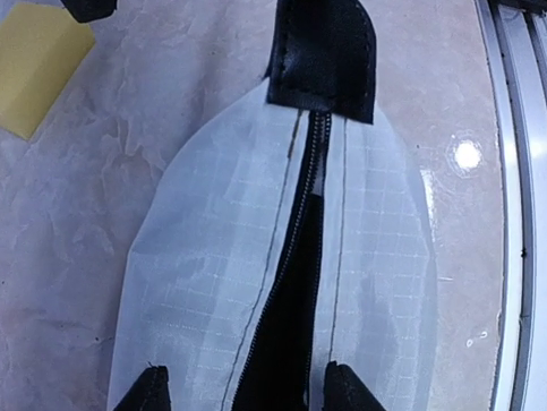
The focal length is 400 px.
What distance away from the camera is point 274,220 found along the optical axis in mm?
99

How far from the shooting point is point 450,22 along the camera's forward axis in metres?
0.231

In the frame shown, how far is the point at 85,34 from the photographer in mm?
225

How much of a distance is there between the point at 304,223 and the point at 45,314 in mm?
163

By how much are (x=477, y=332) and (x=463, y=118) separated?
11.7 cm

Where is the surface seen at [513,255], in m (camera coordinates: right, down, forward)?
(0.127, 0.027, 0.185)

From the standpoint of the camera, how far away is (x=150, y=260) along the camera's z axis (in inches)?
4.10

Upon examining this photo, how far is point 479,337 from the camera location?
6.85 inches

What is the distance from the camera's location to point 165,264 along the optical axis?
103 mm

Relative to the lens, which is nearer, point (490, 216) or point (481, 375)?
point (481, 375)

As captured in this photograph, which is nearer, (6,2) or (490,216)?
(490,216)

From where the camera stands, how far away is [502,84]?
8.50 inches

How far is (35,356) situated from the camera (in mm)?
177

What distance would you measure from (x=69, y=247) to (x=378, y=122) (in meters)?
0.172

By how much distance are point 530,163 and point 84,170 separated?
10.11 inches

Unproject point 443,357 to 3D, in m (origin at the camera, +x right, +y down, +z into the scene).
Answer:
(0.083, 0.073, 0.173)

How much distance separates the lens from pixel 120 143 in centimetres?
21.3

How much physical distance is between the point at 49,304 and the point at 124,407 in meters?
0.145

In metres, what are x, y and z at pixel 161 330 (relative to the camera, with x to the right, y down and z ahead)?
(-0.030, 0.034, 0.101)

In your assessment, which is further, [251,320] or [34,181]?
[34,181]

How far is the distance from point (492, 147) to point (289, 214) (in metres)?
0.163

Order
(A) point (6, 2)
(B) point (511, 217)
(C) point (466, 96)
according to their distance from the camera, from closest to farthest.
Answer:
(B) point (511, 217) < (C) point (466, 96) < (A) point (6, 2)

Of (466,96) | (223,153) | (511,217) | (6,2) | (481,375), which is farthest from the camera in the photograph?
(6,2)
